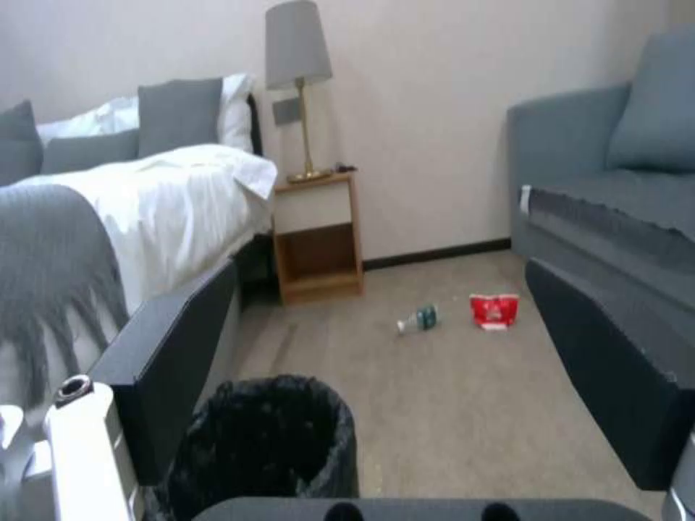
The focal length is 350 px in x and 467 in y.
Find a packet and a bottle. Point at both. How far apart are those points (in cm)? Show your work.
Packet: pixel (494, 311), depth ≈ 123.7 cm
Bottle: pixel (418, 319), depth ≈ 130.9 cm
Difference in the image plane ≈ 25.3 cm
Depth difference = 130.9 - 123.7 = 7.2 cm
Total distance = sqrt(difference in the image plane^2 + depth difference^2) = sqrt(25.3^2 + 7.2^2) = 26.3 cm
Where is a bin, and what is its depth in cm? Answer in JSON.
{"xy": [268, 441], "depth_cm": 58.2}
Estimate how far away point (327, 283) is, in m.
1.747
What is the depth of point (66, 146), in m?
1.634
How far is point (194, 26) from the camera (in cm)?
183.7
